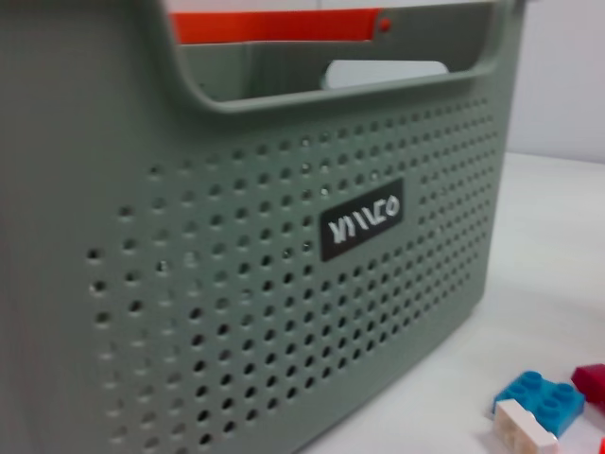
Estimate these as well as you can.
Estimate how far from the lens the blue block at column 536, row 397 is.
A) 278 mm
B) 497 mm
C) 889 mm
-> A
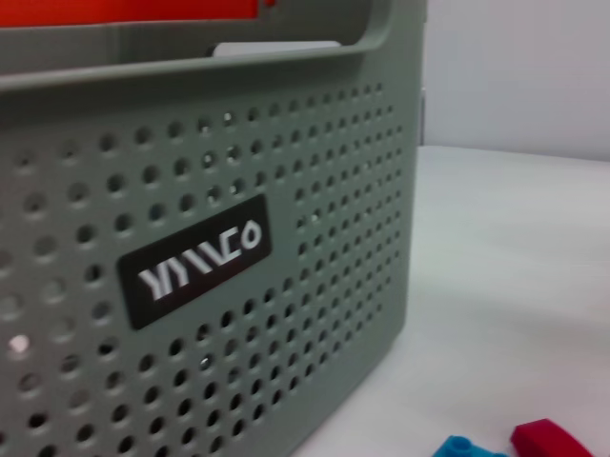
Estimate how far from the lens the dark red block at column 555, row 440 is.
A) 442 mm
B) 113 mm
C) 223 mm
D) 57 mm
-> C
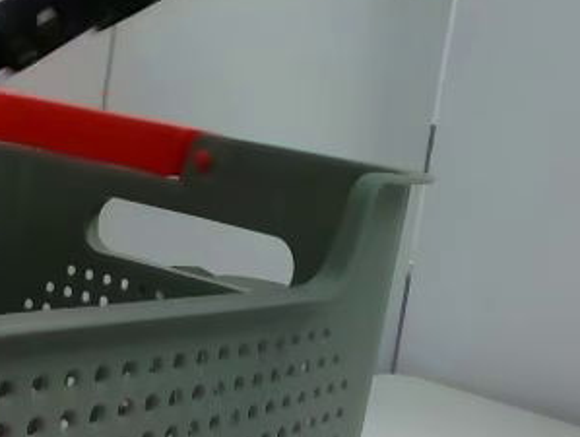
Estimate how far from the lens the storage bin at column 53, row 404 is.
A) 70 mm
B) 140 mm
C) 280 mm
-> C
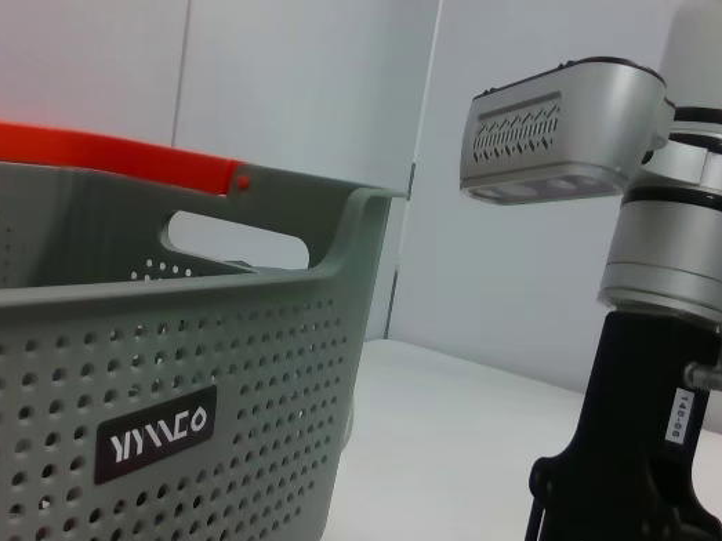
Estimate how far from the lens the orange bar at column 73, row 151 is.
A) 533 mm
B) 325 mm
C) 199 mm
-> A
